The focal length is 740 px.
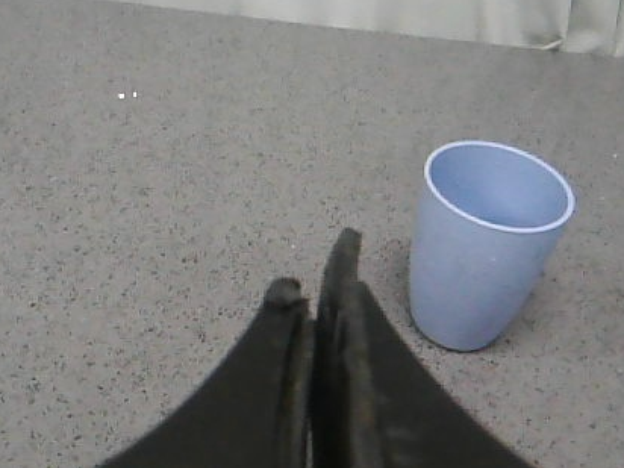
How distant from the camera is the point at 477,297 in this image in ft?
1.299

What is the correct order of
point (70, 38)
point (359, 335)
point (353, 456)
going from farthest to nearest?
1. point (70, 38)
2. point (359, 335)
3. point (353, 456)

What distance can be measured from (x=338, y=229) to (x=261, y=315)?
0.399 metres

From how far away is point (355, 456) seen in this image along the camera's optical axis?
7.8 cm

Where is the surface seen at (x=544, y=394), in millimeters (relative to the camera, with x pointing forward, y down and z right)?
(423, 89, 129)

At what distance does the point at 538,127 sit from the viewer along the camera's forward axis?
64.6 centimetres

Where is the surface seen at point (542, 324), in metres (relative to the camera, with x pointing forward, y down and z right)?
(0.464, 0.056, 0.142)

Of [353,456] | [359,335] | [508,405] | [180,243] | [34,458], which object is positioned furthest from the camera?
[180,243]

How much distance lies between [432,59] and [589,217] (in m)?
0.251

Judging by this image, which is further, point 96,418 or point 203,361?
point 203,361

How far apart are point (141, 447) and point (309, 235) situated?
1.404ft

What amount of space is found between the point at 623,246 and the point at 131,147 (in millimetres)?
365

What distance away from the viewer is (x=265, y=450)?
0.071 metres

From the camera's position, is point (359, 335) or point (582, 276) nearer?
point (359, 335)

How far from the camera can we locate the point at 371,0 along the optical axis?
74.5 cm

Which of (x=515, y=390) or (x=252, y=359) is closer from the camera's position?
(x=252, y=359)

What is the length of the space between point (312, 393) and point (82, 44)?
621 millimetres

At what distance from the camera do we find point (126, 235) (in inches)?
18.93

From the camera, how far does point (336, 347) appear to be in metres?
0.103

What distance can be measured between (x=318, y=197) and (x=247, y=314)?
0.406ft

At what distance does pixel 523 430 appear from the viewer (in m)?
0.403

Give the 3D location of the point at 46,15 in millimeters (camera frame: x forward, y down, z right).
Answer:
(701, -208, -253)

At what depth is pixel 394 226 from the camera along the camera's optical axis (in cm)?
52.0
